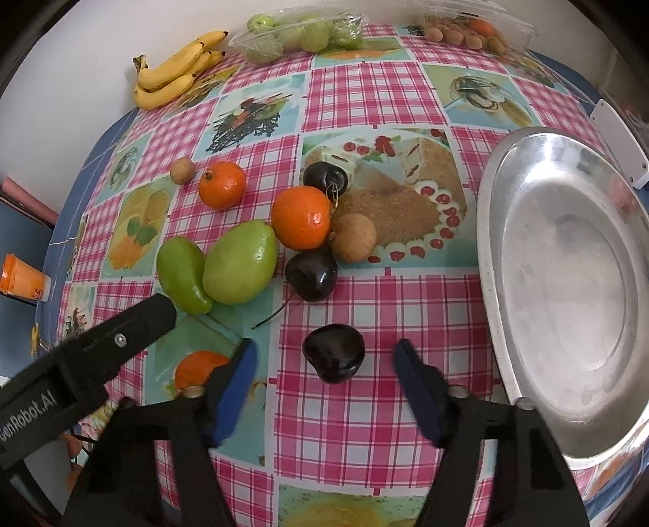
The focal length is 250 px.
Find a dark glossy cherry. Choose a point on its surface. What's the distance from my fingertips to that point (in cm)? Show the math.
Where the fingertips would meet: pixel (325, 347), depth ~ 12.9 cm
Dark glossy cherry: pixel (333, 358), depth ~ 11.1 cm
Ahead = object depth - fingertip depth = 11.1 - 12.9 = -1.8 cm
Right of the fingertips ~ 0.4 cm
Down from the fingertips ~ 0.0 cm
Straight-line distance = sqrt(ahead**2 + right**2 + down**2) = sqrt((-1.8)**2 + 0.4**2 + 0.0**2) = 1.8 cm
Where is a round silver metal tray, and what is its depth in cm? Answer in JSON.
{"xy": [503, 227], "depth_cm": 12.3}
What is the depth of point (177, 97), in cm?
30.0
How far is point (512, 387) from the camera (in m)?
0.08
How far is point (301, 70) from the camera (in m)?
0.22
